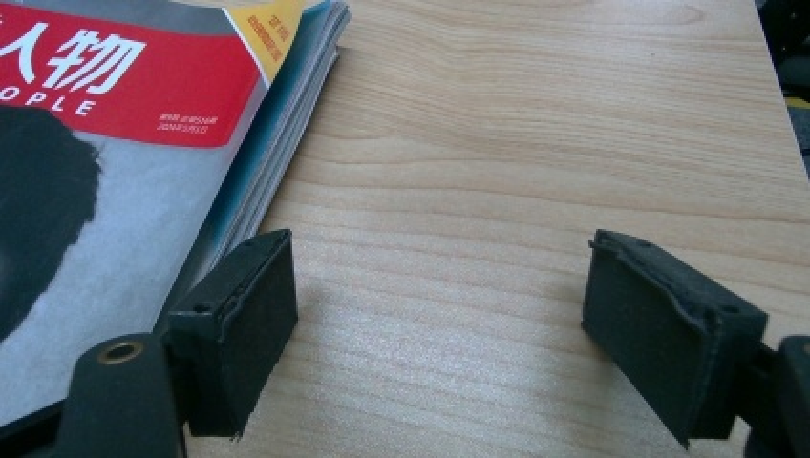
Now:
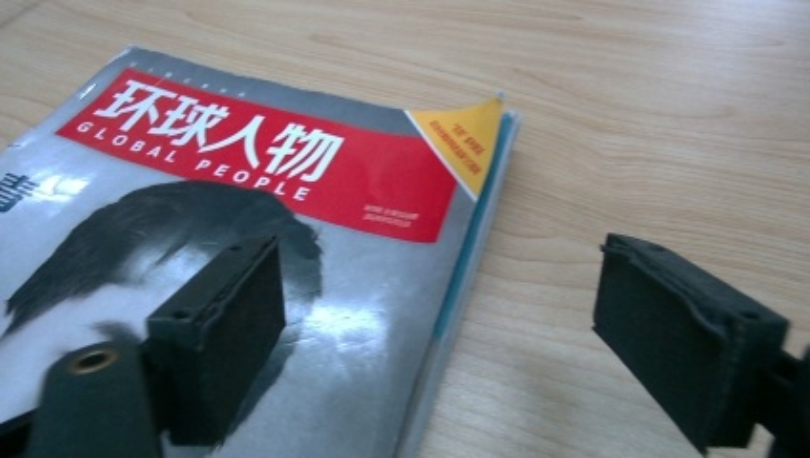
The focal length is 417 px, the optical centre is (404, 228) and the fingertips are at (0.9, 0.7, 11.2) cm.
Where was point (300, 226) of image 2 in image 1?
[80, 144]
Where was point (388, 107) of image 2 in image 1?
[203, 6]
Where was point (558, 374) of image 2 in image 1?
[370, 283]
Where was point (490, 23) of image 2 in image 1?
out of view
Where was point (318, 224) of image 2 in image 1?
[101, 140]
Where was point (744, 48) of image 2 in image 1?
out of view
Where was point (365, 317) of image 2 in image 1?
[142, 238]
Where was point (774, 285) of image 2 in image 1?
[618, 167]
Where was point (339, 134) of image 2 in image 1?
[140, 39]
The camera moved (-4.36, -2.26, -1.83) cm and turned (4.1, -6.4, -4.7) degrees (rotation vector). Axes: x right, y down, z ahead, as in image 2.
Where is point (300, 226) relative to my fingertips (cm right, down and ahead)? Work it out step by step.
Match in image 1: (80, 144)
Lens distortion: small
With the camera's turn undone = (80, 144) rotated by (-4.1, 6.4, 4.7) degrees = (158, 158)
Disparity in x = 158 - 300 = -142 px
Pixels from centre = 158 - 404 = -246 px
Depth = (focal length * move right - pixels from centre * move ahead) / disparity = (417 * (-4.36) - (-246) * (-1.83)) / (-142) = (-1818.12 - 450.18) / (-142) = -2268.3 / (-142) = 16.0 cm
Right of the camera = (x - centre x) * depth / focal length = (300 - 404) * 16.0 / 417 = -4.0 cm
Down from the camera = (y - centre y) * depth / focal length = (226 - 228) * 16.0 / 417 = -0.1 cm
From the fingertips = (right, down, depth) - fingertips = (-4.0, -0.1, 16.0) - (0.9, 0.7, 11.2) = (-4.9, -0.8, 4.8) cm
Between the fingers? no
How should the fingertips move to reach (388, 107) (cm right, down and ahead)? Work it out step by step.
Match in image 1: (203, 6)
Lens distortion: small
With the camera's turn undone = (203, 6) rotated by (-4.1, 6.4, 4.7) degrees = (279, 39)
Disparity in x = 279 - 388 = -109 px
Pixels from centre = 279 - 404 = -125 px
Depth = (focal length * move right - pixels from centre * move ahead) / disparity = (417 * (-4.36) - (-125) * (-1.83)) / (-109) = (-1818.12 - 228.75) / (-109) = -2046.87 / (-109) = 18.8 cm
Right of the camera = (x - centre x) * depth / focal length = (388 - 404) * 18.8 / 417 = -0.7 cm
Down from the camera = (y - centre y) * depth / focal length = (107 - 228) * 18.8 / 417 = -5.5 cm
From the fingertips = (right, down, depth) - fingertips = (-0.7, -5.5, 18.8) - (0.9, 0.7, 11.2) = (-1.6, -6.2, 7.6) cm
Between the fingers? no
